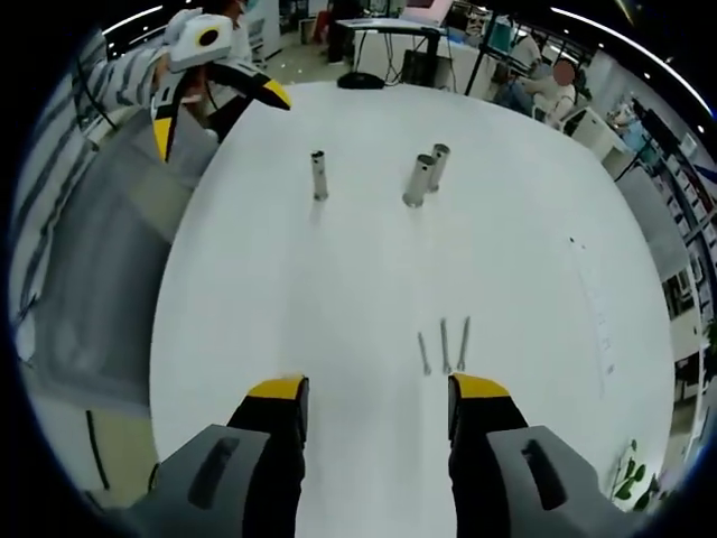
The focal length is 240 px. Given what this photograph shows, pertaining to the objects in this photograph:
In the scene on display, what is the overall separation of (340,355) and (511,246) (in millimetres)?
240

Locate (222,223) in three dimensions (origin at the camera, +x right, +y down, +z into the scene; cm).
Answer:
(-17.9, -6.0, 24.2)

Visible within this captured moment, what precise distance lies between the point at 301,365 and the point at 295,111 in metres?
0.44

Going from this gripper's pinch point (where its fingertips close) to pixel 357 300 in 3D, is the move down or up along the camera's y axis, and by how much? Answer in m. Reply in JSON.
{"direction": "up", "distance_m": 0.037}

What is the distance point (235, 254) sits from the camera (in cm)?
22.6

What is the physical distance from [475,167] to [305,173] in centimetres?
25.7

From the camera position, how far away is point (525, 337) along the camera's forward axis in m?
0.21

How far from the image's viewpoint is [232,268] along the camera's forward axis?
219 mm

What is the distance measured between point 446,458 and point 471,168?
0.38 meters

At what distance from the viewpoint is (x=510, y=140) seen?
39.3 centimetres

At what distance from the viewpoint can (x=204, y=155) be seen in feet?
0.95

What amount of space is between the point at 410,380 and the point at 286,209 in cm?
22.3

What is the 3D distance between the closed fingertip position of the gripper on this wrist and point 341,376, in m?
0.07

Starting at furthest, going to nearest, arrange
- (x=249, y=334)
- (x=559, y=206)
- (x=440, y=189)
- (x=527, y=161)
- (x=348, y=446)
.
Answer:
(x=527, y=161) → (x=559, y=206) → (x=440, y=189) → (x=249, y=334) → (x=348, y=446)

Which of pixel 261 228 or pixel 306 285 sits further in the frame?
pixel 261 228

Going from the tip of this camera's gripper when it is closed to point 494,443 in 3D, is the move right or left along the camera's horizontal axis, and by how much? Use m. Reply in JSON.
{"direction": "right", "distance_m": 0.033}

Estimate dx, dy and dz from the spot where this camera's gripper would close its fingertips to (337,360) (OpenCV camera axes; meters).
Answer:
(-0.032, 0.012, 0.067)

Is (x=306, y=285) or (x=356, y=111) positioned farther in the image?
(x=356, y=111)

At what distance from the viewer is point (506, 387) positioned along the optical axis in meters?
0.19

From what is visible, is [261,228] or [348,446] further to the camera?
[261,228]

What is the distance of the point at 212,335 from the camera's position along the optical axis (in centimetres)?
18.8

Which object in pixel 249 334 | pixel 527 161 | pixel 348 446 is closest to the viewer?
pixel 348 446

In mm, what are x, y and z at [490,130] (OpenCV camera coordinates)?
(257, -309, 398)

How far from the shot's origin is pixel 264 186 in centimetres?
27.0

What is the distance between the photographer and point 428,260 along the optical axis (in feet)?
0.79

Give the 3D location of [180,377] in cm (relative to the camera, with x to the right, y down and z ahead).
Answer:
(-19.1, 10.4, 16.4)

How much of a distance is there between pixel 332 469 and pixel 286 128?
46.8cm
